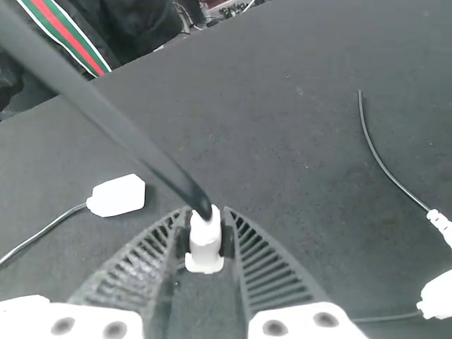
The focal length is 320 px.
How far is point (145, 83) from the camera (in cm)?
38.0
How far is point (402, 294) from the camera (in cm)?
21.1
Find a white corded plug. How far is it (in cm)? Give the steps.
Location: (205, 247)
Endpoints: (189, 239), (222, 239)
Span in pixels = 222 - 189 = 33 px
True span ≈ 1.2 cm
Distance from the camera = focal length × true span / span in pixels = 320 × 1.2 / 33 = 11.6 cm
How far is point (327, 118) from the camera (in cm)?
29.0
